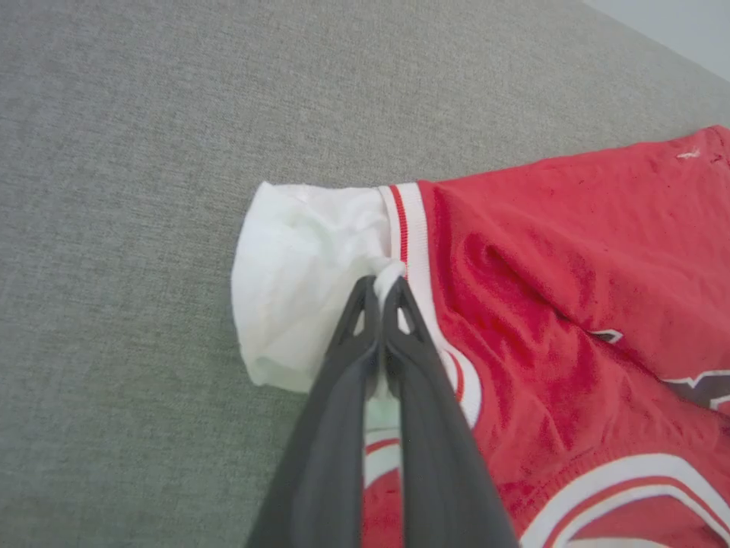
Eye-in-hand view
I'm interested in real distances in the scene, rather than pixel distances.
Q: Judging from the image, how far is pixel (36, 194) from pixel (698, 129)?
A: 40.9 centimetres
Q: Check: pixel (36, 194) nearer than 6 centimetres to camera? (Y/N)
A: N
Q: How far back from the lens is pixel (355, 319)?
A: 9.0 centimetres
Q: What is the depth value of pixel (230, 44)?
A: 16.9 centimetres
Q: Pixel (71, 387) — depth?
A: 11.6 centimetres
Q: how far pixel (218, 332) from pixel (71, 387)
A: 4.7 centimetres
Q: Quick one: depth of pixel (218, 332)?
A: 13.3 centimetres
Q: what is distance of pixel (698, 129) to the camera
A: 27.2 centimetres
